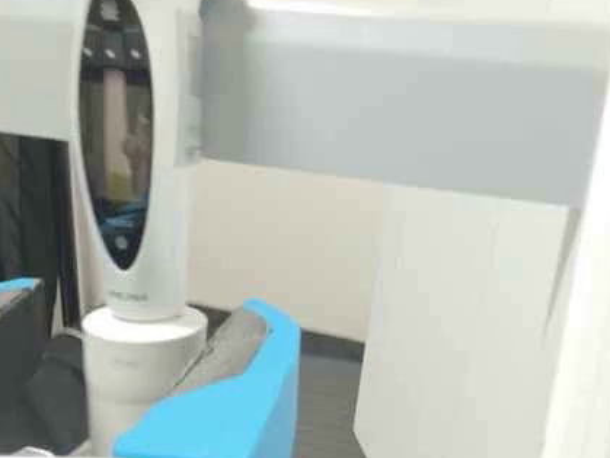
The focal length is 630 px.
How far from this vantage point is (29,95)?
0.22m

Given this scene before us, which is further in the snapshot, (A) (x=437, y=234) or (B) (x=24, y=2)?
(A) (x=437, y=234)

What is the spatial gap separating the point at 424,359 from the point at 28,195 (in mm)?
962

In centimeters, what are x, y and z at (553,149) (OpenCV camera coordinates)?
(7.1, -2.3, 18.1)

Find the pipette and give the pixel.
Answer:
[172, 185]

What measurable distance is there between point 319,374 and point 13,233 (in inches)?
29.54

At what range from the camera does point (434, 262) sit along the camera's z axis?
400 mm

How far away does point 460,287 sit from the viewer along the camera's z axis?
0.36m

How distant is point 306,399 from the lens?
0.65 metres

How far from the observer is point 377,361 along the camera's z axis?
490 millimetres

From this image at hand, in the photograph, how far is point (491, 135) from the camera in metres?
0.18

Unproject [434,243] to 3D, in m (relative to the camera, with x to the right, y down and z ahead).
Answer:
(0.083, 0.009, 0.402)

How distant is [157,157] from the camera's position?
168 millimetres

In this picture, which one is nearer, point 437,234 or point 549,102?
point 549,102

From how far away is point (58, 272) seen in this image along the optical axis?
119.4 centimetres

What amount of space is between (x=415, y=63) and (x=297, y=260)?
907mm

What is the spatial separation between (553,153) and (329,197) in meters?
0.86

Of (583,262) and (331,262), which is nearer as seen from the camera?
(583,262)
